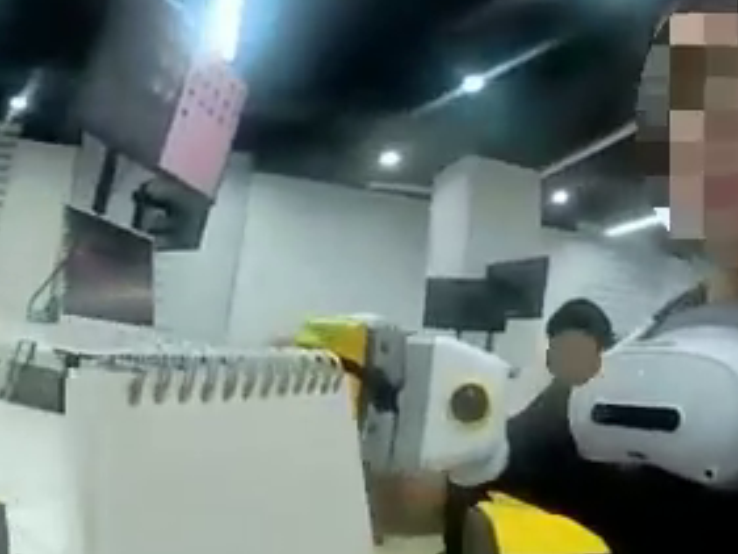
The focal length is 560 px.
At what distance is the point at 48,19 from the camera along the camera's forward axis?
2838mm

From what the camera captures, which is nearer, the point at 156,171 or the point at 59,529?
the point at 59,529

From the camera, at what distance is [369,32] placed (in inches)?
122.47

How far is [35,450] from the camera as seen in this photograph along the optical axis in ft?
1.829

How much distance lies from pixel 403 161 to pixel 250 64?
1.772m

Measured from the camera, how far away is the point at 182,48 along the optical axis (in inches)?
41.88

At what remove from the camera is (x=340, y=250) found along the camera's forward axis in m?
5.030

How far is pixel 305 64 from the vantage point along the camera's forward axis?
3451mm

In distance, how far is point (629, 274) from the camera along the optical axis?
16.214ft

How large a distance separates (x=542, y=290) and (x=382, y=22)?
1755mm

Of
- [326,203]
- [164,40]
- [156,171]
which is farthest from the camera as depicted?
[326,203]

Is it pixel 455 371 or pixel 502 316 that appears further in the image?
pixel 502 316

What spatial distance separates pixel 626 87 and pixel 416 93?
1537 millimetres

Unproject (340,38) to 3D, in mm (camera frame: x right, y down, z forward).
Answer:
(-128, -1442, 3159)

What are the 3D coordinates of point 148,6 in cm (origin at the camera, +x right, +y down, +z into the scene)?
(-40.3, -52.3, 91.3)

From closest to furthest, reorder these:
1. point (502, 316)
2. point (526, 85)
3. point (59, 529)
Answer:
point (59, 529)
point (502, 316)
point (526, 85)

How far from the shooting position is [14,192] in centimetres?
420.3

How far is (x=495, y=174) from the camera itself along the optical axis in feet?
13.782

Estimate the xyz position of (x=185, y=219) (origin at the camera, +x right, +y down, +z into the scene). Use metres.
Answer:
(-0.668, -0.210, 1.940)

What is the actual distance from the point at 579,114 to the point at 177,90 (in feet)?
11.493

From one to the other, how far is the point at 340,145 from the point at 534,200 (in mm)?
1685

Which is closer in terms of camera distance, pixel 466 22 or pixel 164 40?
pixel 164 40

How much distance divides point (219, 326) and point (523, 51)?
3.358m
